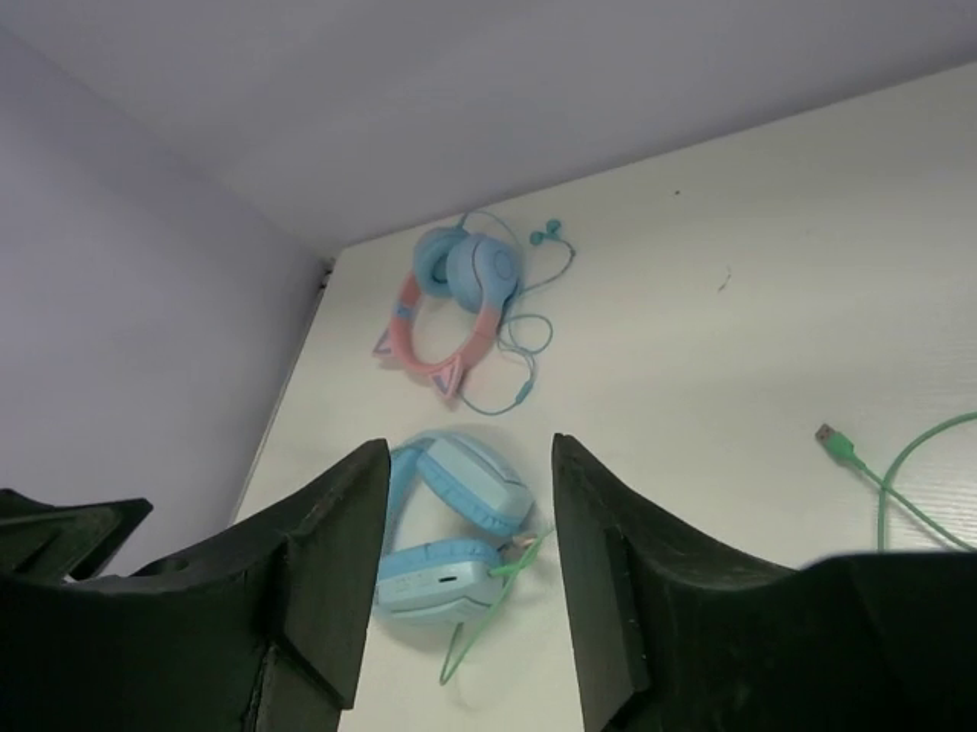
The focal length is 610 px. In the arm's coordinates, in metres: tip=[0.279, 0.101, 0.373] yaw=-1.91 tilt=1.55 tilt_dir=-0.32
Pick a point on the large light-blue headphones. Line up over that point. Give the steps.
Large light-blue headphones: at (446, 580)
Going straight down, the gripper lands at: (808, 681)
Error right in the picture ≈ -0.221 m
Error up in the picture ≈ 0.085 m
Picture right, in the arm's axes = (cos(yaw), sin(yaw)) = (cos(-1.91), sin(-1.91)) = (-0.333, -0.943)
Picture up, in the arm's axes = (-sin(yaw), cos(yaw)) = (0.943, -0.333)
Move = error right × picture right + error up × picture up = -0.221 × (-0.333, -0.943) + 0.085 × (0.943, -0.333) = (0.154, 0.180) m
New position = tip + move = (0.279, 0.101) + (0.154, 0.180) = (0.433, 0.281) m
Distance to move = √(0.154² + 0.180²) = 0.237 m
Lined up before moving (within 0.02 m)? 0.237 ≥ 0.02, so no
